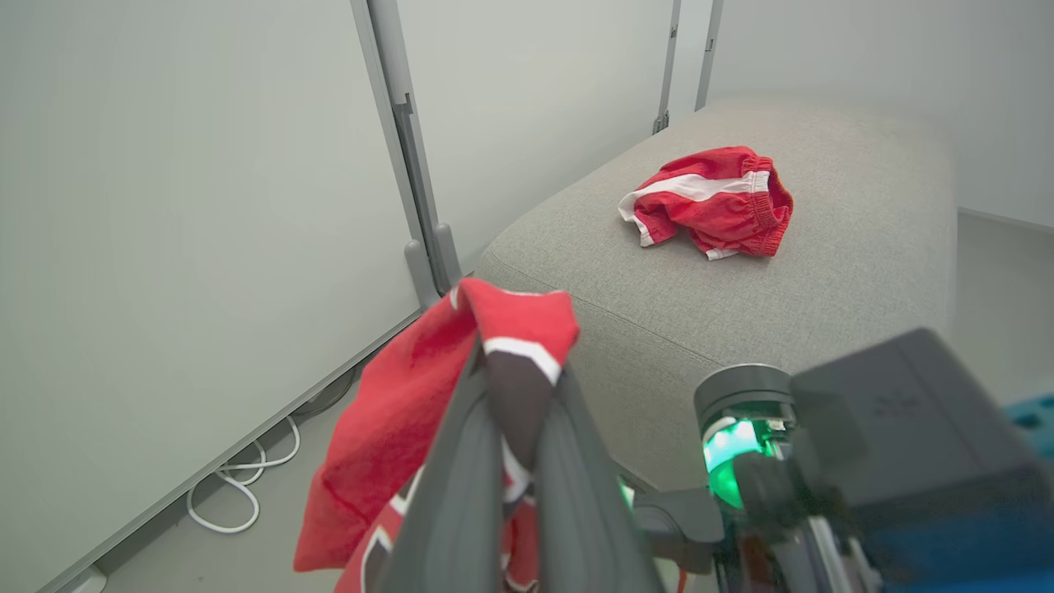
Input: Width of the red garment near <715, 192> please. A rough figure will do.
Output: 13 cm.
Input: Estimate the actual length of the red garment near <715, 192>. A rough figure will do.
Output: 21 cm.
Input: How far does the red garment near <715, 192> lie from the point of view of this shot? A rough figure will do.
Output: 45 cm.
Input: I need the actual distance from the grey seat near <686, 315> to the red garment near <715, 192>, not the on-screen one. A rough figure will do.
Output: 15 cm.
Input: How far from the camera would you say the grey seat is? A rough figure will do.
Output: 42 cm.
